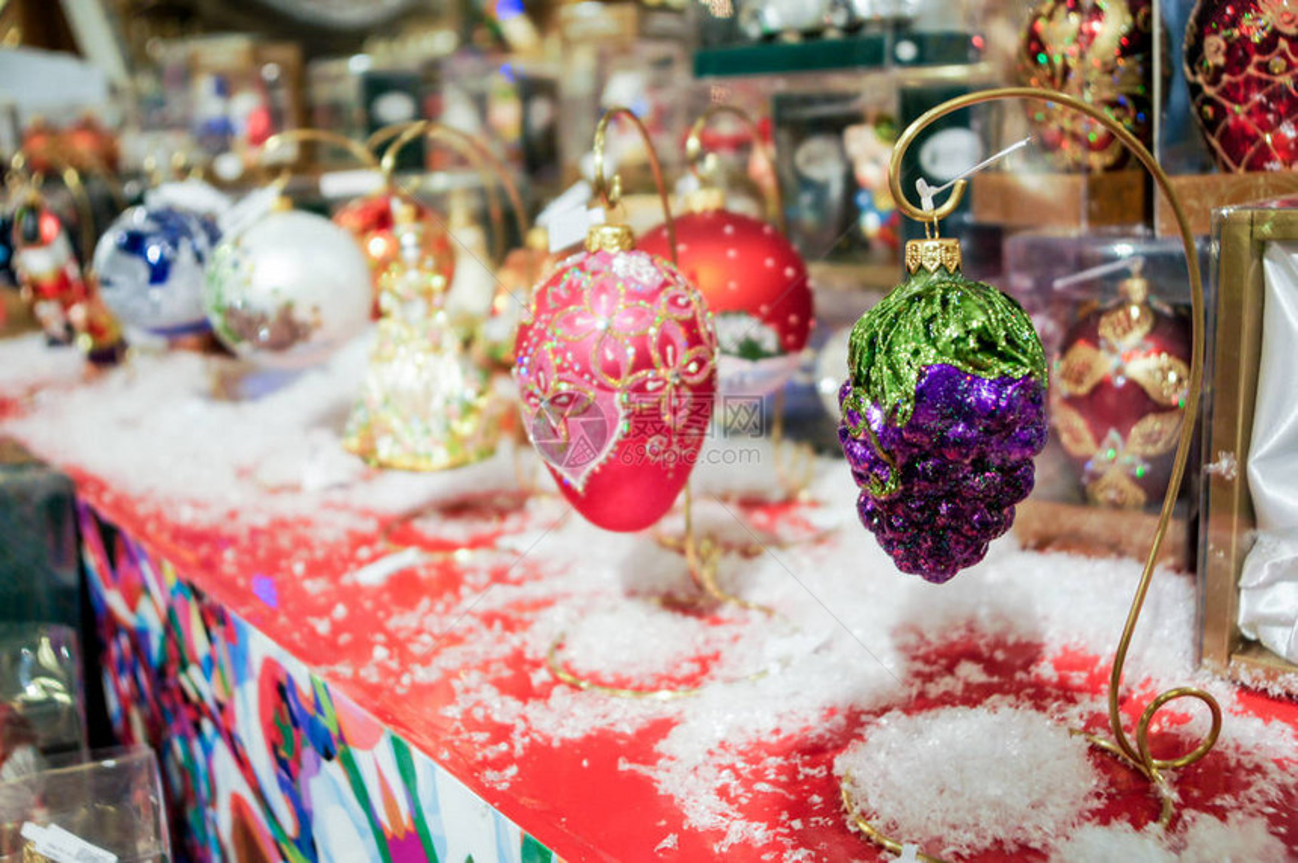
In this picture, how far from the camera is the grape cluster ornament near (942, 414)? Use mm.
about 470 mm
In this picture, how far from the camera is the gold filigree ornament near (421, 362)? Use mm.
about 702 mm
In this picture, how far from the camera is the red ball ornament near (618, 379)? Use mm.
about 555 mm
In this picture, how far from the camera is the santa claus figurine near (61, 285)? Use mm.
about 969 mm
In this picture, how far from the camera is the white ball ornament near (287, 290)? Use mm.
about 697 mm
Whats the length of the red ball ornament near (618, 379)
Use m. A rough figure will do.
about 0.10 m
